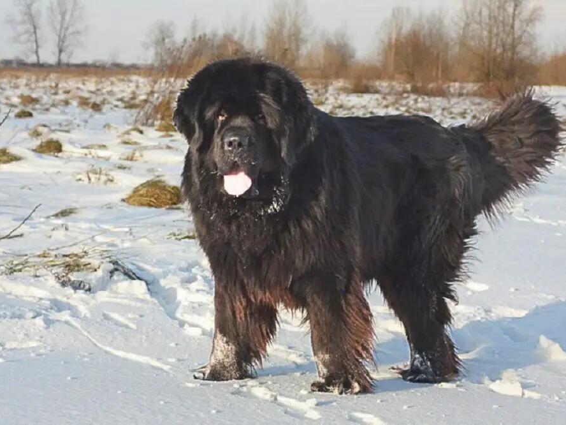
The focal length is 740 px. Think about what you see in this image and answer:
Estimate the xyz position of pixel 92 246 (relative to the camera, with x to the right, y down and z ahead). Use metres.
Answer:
(-1.42, 0.25, 5.52)

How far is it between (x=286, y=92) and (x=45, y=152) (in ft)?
24.6

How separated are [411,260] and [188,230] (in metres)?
2.82

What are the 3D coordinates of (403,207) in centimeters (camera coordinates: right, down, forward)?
(61, -2, 378)

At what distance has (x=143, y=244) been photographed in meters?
5.72

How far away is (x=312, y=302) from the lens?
323cm

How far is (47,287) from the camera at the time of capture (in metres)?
4.45

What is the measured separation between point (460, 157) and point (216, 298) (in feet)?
4.94

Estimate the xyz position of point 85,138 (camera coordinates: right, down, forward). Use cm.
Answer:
(-309, -115, 1161)

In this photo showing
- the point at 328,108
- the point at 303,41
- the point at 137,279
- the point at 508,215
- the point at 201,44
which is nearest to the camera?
the point at 137,279

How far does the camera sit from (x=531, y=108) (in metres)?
4.30

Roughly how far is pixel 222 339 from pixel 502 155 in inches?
78.0

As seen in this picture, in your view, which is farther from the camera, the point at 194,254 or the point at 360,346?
the point at 194,254

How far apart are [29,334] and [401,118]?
2.23m

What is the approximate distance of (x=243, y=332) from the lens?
3428mm

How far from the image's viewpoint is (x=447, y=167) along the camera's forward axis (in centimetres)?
385

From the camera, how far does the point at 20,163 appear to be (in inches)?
350

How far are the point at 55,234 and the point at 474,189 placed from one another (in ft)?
11.0

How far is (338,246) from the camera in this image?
127 inches

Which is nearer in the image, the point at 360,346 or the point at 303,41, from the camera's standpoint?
the point at 360,346

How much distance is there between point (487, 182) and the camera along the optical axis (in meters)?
4.17

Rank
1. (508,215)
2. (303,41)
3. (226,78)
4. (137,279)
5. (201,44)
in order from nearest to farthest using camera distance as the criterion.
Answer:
(226,78) < (137,279) < (508,215) < (201,44) < (303,41)

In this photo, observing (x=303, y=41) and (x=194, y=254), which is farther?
(x=303, y=41)
